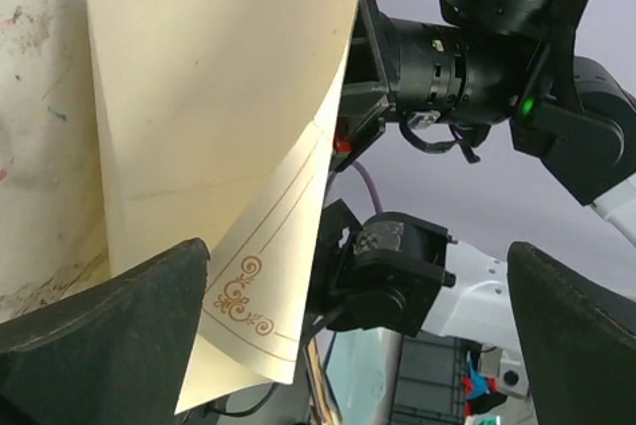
Query: How far ahead of your fingertips is the envelope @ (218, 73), counting only the way the gripper faces?
Result: About 62 millimetres.
Query: Please report the left/right offset of the envelope from the gripper.
Result: Left by 48 millimetres.
